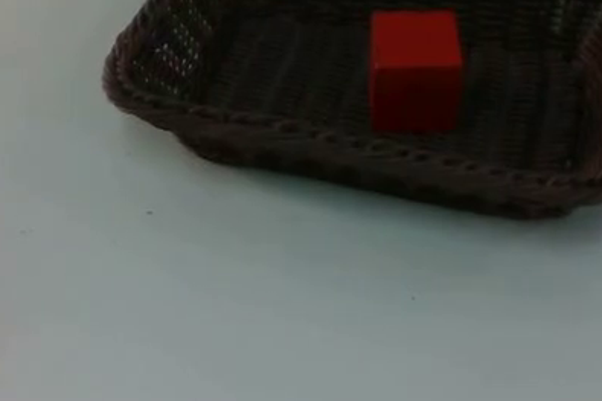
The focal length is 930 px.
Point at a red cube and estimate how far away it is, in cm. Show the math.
Pixel: (415, 46)
Edges: (416, 11), (416, 131)
Size in the image = 131 - 11 = 120 px
Physical size ≈ 6.9 cm
Distance from the camera = focal length * physical size / size in the image = 930 * 6.9 / 120 = 53.5 cm
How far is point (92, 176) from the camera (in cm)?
55.2
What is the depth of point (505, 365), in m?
0.448
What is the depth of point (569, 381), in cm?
44.0
